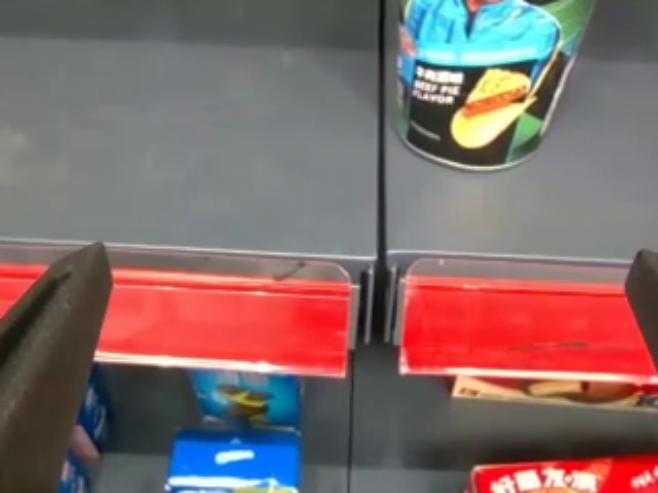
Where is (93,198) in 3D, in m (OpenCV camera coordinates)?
(-0.099, -0.020, 0.283)

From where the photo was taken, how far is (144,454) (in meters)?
0.58

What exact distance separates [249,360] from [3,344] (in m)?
0.17

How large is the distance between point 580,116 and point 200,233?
0.17 m

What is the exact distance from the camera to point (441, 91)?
0.26 m

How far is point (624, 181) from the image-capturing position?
0.27m

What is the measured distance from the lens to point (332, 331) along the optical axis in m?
0.25

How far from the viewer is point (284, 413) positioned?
57.4 centimetres

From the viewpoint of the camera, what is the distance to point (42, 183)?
0.944ft

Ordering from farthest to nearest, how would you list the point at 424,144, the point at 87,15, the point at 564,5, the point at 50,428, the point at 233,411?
1. the point at 233,411
2. the point at 87,15
3. the point at 424,144
4. the point at 564,5
5. the point at 50,428

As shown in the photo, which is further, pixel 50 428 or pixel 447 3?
pixel 447 3

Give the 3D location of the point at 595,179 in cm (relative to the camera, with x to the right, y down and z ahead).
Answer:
(10.7, -2.7, 27.3)

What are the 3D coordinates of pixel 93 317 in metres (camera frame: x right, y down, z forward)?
(-0.040, 0.012, 0.111)

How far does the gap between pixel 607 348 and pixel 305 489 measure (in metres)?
0.40

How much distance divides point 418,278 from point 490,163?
0.06 m

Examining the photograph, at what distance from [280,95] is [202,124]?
0.131 feet

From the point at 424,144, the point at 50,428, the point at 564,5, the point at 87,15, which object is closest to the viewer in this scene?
the point at 50,428

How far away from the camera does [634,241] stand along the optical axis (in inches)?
9.92

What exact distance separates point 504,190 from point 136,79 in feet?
0.61

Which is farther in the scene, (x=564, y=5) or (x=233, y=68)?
(x=233, y=68)

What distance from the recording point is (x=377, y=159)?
0.954 feet

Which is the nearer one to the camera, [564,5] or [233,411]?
[564,5]

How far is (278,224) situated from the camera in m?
0.27
